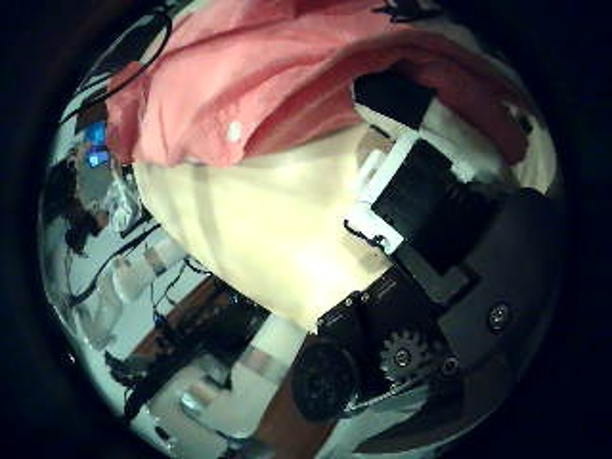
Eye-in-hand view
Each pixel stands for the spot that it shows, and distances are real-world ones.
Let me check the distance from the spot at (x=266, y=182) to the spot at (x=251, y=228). 6.3 cm
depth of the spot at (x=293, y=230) 13.7 cm
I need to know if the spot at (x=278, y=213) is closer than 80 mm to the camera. Nope
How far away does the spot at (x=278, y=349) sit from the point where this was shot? 21.4 cm
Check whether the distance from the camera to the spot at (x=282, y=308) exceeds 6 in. Yep
